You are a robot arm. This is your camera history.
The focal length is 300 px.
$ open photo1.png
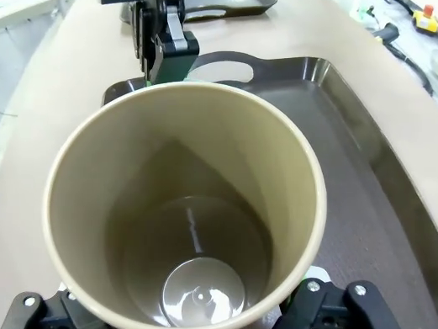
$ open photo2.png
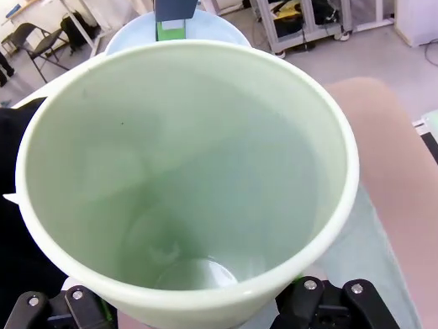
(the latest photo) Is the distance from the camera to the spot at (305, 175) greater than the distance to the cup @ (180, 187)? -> No.
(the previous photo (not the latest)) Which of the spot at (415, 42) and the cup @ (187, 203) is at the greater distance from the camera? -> Given the spot at (415, 42) and the cup @ (187, 203), the farther one from the lens is the spot at (415, 42).
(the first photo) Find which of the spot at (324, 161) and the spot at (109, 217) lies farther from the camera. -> From the camera's viewpoint, the farther of the spot at (324, 161) and the spot at (109, 217) is the spot at (324, 161).
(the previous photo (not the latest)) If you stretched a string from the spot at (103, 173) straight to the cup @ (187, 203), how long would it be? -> distance from the spot at (103, 173) to the cup @ (187, 203) is roughly 59 mm
